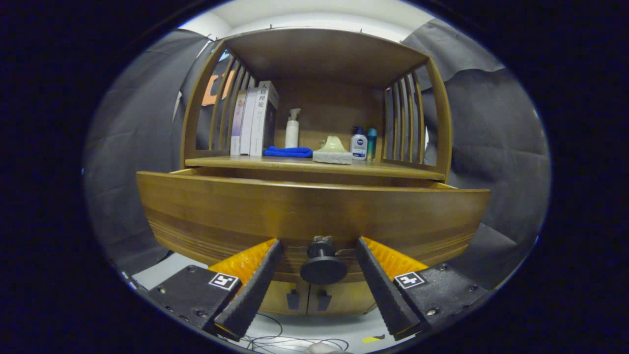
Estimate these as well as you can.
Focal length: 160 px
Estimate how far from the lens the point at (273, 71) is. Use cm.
44.8 cm
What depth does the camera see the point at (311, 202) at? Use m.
0.134 m
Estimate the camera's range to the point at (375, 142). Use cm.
61.2 cm
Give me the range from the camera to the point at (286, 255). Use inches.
5.8 in
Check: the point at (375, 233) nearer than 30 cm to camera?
Yes
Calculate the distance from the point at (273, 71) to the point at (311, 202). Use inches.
24.2 in
